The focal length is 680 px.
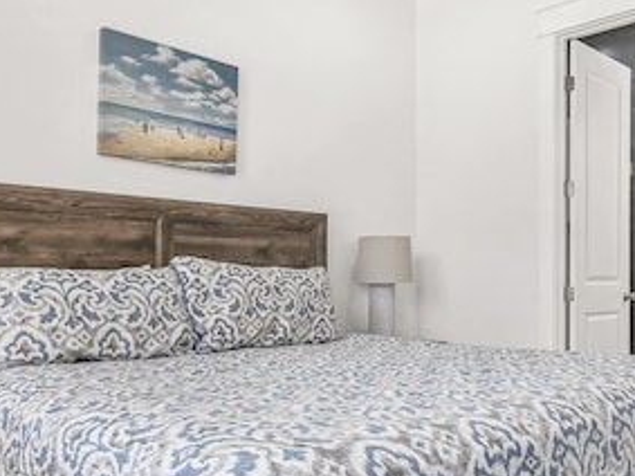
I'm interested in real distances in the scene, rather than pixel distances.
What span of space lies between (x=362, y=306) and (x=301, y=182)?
837 millimetres

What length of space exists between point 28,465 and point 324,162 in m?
2.63

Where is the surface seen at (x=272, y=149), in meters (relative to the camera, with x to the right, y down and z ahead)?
(-0.23, -0.46, 3.63)

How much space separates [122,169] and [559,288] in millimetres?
2340

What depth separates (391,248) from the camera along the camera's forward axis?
12.3 ft

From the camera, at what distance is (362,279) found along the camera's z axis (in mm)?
3791

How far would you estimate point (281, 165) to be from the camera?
3668 millimetres

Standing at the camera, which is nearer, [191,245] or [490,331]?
[191,245]

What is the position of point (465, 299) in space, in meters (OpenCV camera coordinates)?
(0.91, 0.38, 4.08)

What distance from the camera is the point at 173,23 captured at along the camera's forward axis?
3266 mm

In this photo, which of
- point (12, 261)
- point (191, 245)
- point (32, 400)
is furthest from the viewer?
point (191, 245)

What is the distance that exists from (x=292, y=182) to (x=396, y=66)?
1.17 meters

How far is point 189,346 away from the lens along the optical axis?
2650mm

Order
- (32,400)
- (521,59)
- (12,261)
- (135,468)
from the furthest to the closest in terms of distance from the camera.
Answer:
1. (521,59)
2. (12,261)
3. (32,400)
4. (135,468)

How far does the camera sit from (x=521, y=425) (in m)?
1.36

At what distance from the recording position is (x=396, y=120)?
4.30 meters

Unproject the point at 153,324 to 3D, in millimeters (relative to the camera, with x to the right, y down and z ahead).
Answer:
(-604, 326, 2548)

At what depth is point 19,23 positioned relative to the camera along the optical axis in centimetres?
279

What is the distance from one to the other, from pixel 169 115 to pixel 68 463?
6.90ft

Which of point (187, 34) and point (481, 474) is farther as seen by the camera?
point (187, 34)

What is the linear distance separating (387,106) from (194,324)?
213cm

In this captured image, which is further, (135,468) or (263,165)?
(263,165)

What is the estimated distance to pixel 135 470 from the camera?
116cm
